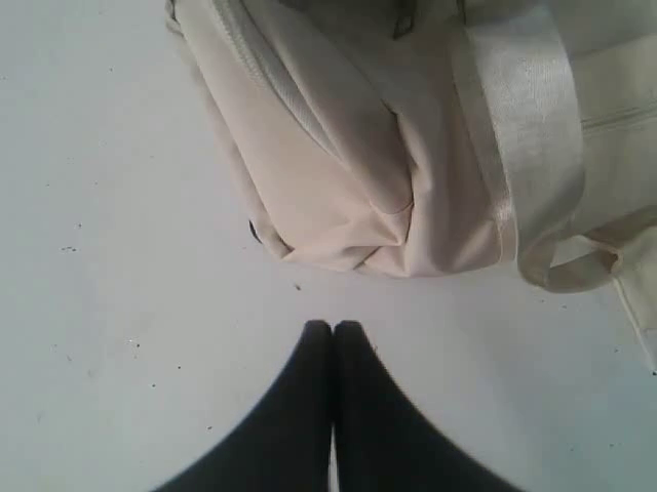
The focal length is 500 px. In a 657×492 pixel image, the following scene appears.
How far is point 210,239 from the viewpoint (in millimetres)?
330

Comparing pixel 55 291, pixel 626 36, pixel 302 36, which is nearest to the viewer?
pixel 302 36

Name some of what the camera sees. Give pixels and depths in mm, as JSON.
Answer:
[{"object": "bare bench", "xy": [104, 257], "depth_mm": 329}]

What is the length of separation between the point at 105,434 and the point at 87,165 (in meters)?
0.174

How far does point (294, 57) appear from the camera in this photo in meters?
0.192

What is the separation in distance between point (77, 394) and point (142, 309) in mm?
60

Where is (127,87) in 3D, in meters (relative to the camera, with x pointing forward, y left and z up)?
(0.367, 0.144, 0.098)

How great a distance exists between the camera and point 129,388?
0.304m

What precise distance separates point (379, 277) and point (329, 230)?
2.52 inches

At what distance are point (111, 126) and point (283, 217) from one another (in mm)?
154

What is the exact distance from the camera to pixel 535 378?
29.7cm

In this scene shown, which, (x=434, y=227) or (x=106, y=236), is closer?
(x=434, y=227)

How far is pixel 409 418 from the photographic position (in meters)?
0.077

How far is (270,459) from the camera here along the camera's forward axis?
6.5cm

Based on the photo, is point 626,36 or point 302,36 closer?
point 302,36

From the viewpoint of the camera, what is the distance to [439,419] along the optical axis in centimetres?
29.2

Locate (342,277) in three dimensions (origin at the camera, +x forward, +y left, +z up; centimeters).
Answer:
(32.0, -1.0, -3.4)

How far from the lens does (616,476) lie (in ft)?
0.913
